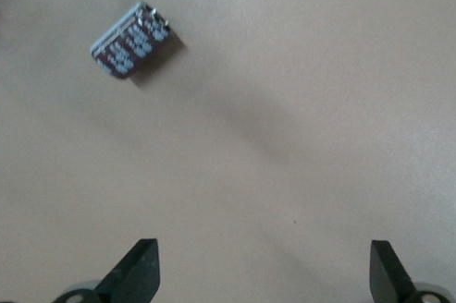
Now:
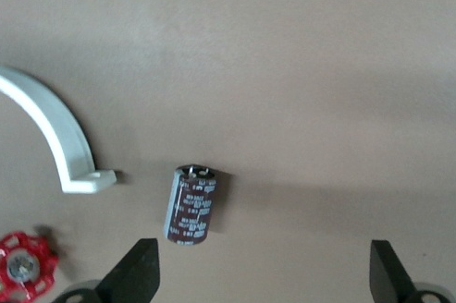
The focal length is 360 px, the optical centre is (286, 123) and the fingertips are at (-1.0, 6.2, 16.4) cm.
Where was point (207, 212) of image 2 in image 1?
[141, 56]
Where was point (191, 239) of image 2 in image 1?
[112, 68]
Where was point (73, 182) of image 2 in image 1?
out of view
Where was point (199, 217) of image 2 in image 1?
[132, 54]
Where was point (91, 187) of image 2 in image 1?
out of view
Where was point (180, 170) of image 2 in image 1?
[144, 4]
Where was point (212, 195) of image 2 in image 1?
[156, 44]
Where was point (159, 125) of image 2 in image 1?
out of view
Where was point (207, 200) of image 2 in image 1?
[149, 45]
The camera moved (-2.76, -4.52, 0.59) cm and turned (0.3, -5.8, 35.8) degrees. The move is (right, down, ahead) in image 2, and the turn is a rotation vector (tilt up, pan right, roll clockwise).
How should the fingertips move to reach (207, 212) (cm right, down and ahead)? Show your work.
Match in image 1: (141, 56)
Lens distortion: small
Corrected for the turn = (141, 56) rotated by (-0.3, 5.8, -35.8) degrees = (169, 143)
Parallax in y = 143 - 212 = -69 px
Pixels from centre = 143 - 123 = 20 px
Depth = (focal length * move down - pixels from centre * move ahead) / parallax = (360 * (-4.52) - 20 * 0.59) / (-69) = (-1627.2 - 11.8) / (-69) = -1639 / (-69) = 23.8 cm
Right of the camera = (x - centre x) * depth / focal length = (207 - 286) * 23.8 / 360 = -5.2 cm
Down from the camera = (y - centre y) * depth / focal length = (212 - 123) * 23.8 / 360 = 5.9 cm
From the fingertips = (right, down, depth) - fingertips = (-5.2, 5.9, 23.8) - (-1.0, 6.2, 16.4) = (-4.2, -0.3, 7.4) cm
If I closed now, would that point be between the fingertips? no
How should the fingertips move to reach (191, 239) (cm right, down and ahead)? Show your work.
Match in image 1: (112, 68)
Lens distortion: small
Corrected for the turn = (112, 68) rotated by (-0.3, 5.8, -35.8) degrees = (154, 169)
Parallax in y = 169 - 239 = -70 px
Pixels from centre = 169 - 123 = 46 px
Depth = (focal length * move down - pixels from centre * move ahead) / parallax = (360 * (-4.52) - 46 * 0.59) / (-70) = (-1627.2 - 27.14) / (-70) = -1654.34 / (-70) = 23.6 cm
Right of the camera = (x - centre x) * depth / focal length = (191 - 286) * 23.6 / 360 = -6.2 cm
Down from the camera = (y - centre y) * depth / focal length = (239 - 123) * 23.6 / 360 = 7.6 cm
From the fingertips = (right, down, depth) - fingertips = (-6.2, 7.6, 23.6) - (-1.0, 6.2, 16.4) = (-5.2, 1.4, 7.2) cm
If I closed now, would that point be between the fingertips? no
